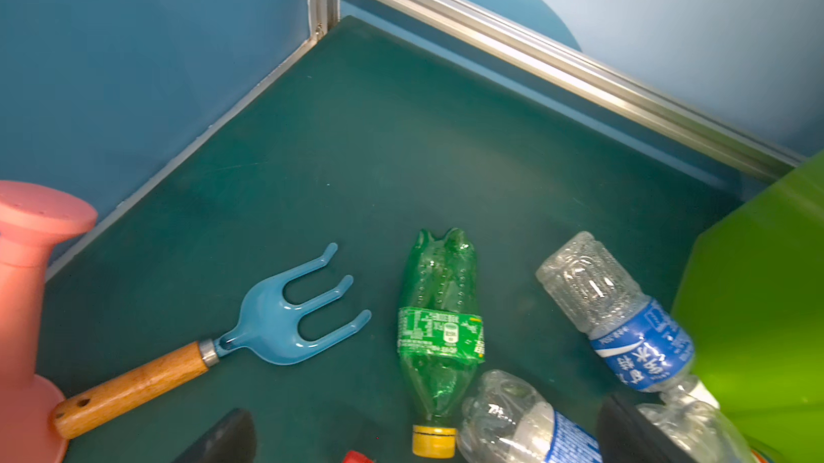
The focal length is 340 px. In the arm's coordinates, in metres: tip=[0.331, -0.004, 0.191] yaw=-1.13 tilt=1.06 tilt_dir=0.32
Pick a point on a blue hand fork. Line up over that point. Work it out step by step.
Blue hand fork: pixel (284, 326)
Where the gripper would land: (362, 446)
Error right in the picture ≈ -0.068 m
Error up in the picture ≈ 0.074 m
Picture right, in the arm's axes = (cos(yaw), sin(yaw)) = (cos(-1.13), sin(-1.13)) = (0.427, -0.904)
Picture up, in the arm's axes = (-sin(yaw), cos(yaw)) = (0.904, 0.427)
Move = error right × picture right + error up × picture up = -0.068 × (0.427, -0.904) + 0.074 × (0.904, 0.427) = (0.038, 0.093) m
New position = tip + move = (0.331, -0.004) + (0.038, 0.093) = (0.369, 0.089) m
Length of the move = √(0.038² + 0.093²) = 0.100 m
Lined up already (within 0.02 m)? 0.100 ≥ 0.02, so no
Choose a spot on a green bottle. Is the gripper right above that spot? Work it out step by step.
Green bottle: pixel (438, 310)
Where the gripper would land: (362, 446)
Error right in the picture ≈ 0.046 m
Error up in the picture ≈ 0.082 m
Picture right, in the arm's axes = (cos(yaw), sin(yaw)) = (cos(-1.13), sin(-1.13)) = (0.427, -0.904)
Picture up, in the arm's axes = (-sin(yaw), cos(yaw)) = (0.904, 0.427)
Move = error right × picture right + error up × picture up = 0.046 × (0.427, -0.904) + 0.082 × (0.904, 0.427) = (0.094, -0.007) m
New position = tip + move = (0.331, -0.004) + (0.094, -0.007) = (0.425, -0.011) m
Length of the move = √(0.094² + (-0.007)²) = 0.094 m
Lined up (within 0.02 m)? 0.094 ≥ 0.02, so no
